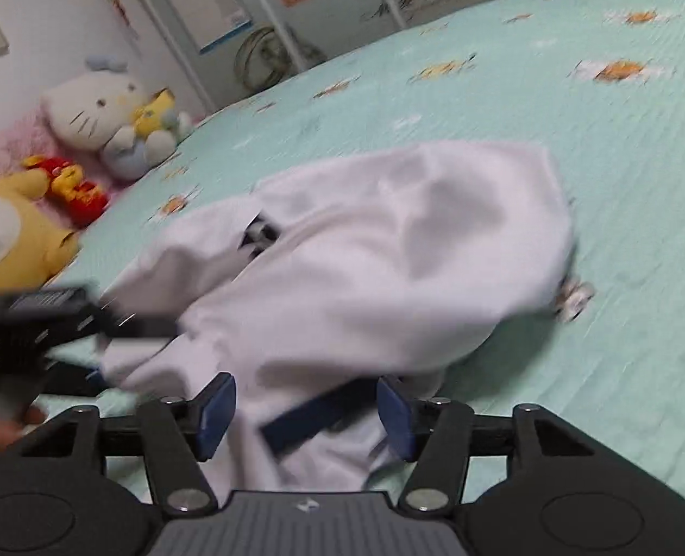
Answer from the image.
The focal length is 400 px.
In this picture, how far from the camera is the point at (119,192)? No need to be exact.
It's 136 centimeters away.

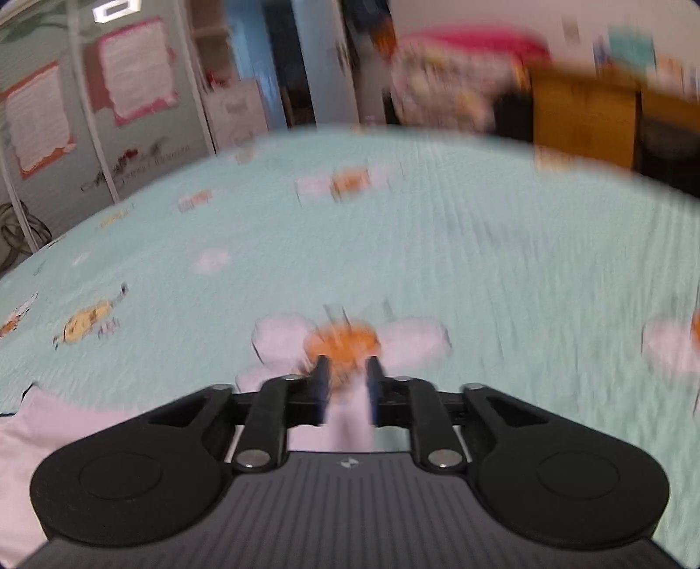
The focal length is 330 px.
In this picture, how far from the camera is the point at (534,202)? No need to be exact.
It's 36 centimeters away.

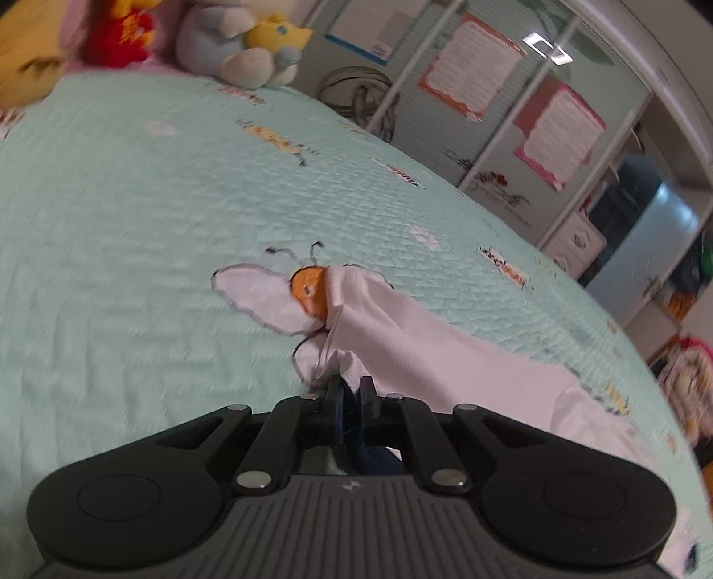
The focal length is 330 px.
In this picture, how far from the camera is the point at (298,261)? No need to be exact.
It's 23 centimeters away.

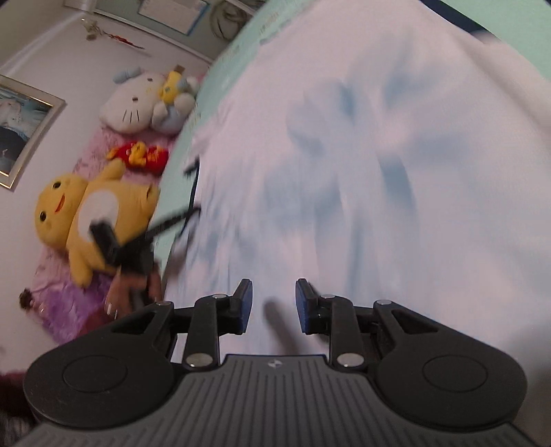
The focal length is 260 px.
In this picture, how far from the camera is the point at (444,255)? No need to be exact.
It's 10 centimeters away.

